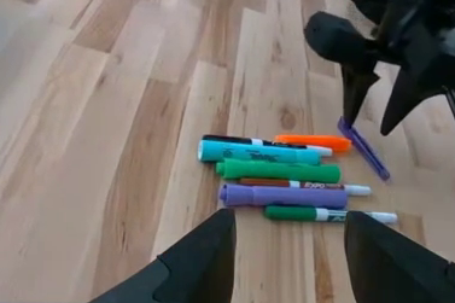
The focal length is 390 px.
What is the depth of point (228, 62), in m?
0.46
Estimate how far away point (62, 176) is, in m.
0.31
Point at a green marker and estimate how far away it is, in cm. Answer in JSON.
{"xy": [233, 169], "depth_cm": 34.9}
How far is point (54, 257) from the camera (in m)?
0.27
